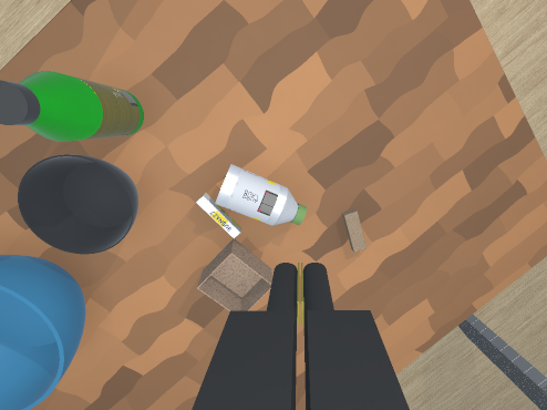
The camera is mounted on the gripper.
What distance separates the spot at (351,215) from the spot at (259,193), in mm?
~157 mm

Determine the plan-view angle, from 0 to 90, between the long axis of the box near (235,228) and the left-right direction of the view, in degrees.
~49 deg

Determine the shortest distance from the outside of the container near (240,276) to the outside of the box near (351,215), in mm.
~137 mm

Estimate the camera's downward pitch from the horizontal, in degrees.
~74 deg

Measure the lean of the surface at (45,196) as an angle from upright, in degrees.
~16 deg

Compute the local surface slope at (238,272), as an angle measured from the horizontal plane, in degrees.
~0 deg

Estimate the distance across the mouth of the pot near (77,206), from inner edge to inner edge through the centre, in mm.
~120 mm

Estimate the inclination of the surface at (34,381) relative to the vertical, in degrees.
~11 deg

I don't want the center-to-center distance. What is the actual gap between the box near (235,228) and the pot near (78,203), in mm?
~72 mm

